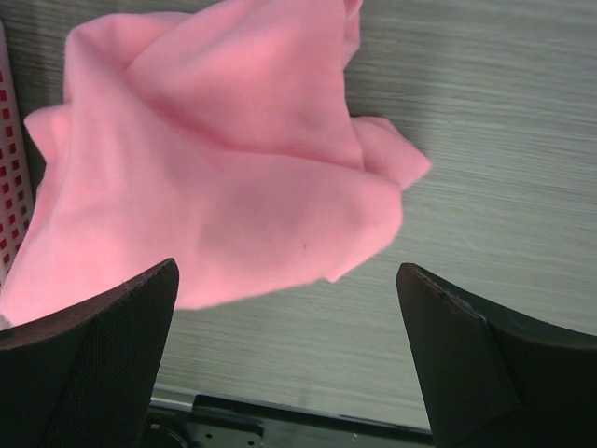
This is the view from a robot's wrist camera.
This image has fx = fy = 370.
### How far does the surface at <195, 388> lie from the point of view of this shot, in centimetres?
33.1cm

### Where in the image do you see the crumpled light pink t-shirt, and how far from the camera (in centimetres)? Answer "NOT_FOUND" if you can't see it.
<214, 177>, 18.1cm

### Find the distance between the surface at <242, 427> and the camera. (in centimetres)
33.8cm

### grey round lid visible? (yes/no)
no

